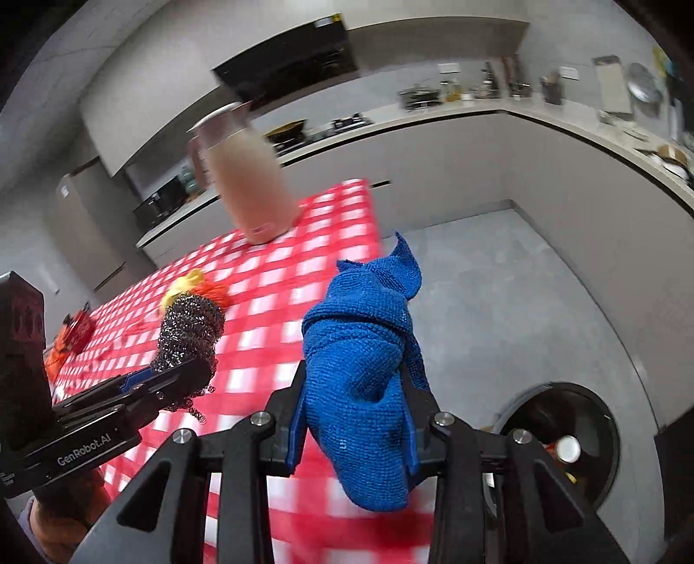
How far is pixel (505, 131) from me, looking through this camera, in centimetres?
~123.8 cm

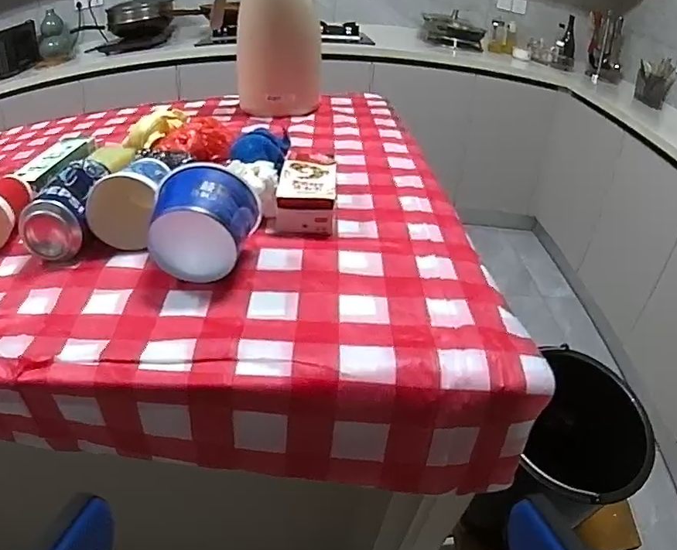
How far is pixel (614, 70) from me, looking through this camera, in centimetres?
~209.4 cm

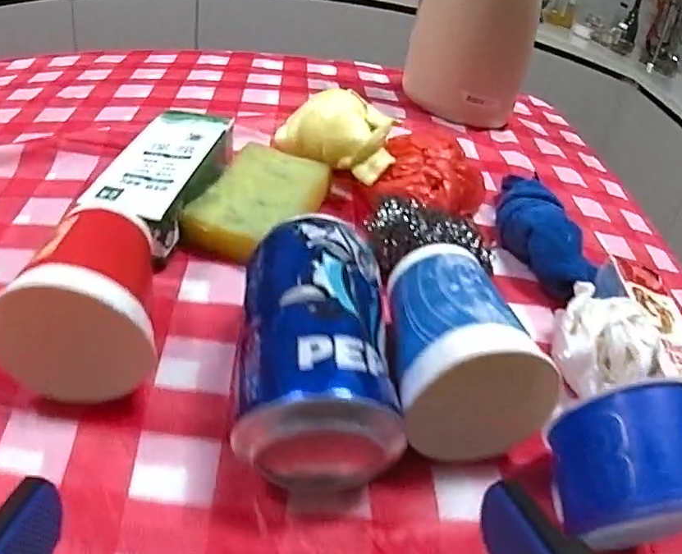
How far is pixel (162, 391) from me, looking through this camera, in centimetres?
~21.2 cm

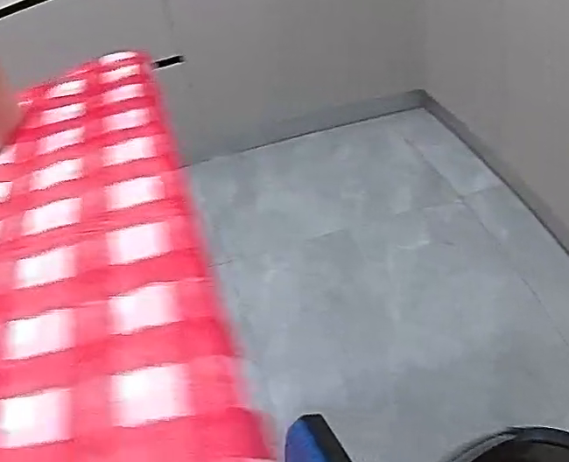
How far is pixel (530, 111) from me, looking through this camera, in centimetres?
~141.1 cm

